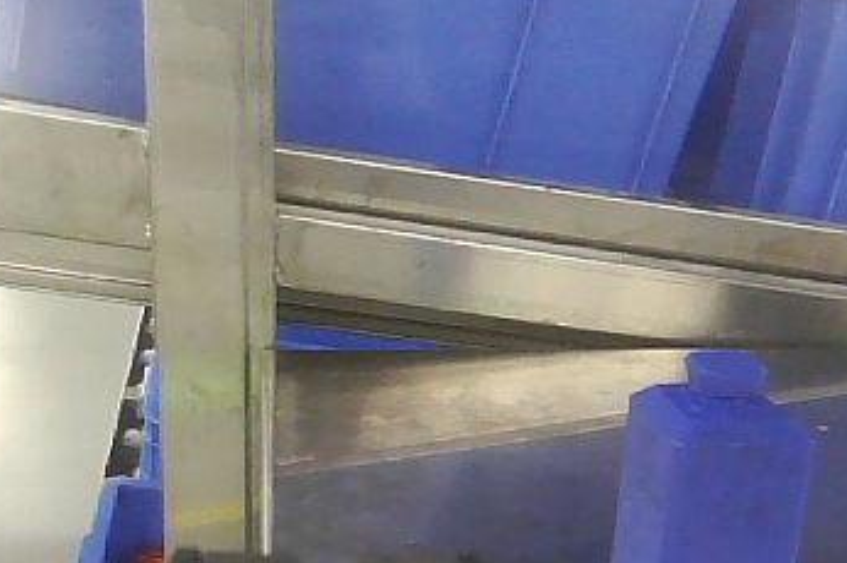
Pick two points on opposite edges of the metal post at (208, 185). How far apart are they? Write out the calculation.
Physical size ~ 6.1 cm
Edges: (152, 186), (272, 185)
Apparent size = sqrt((272 - 152)**2 + (186 - 185)**2) = 120 px
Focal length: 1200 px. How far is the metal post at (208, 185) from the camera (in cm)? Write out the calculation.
Depth = focal length * physical size / apparent size = 1200 * 6.1 / 120 = 61.0 cm
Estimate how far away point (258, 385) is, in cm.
65.0
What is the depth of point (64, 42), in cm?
68.2
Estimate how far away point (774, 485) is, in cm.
37.9
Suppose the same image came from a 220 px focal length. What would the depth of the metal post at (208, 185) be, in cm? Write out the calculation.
Depth = focal length * physical size / apparent size = 220 * 6.1 / 120 = 11.2 cm
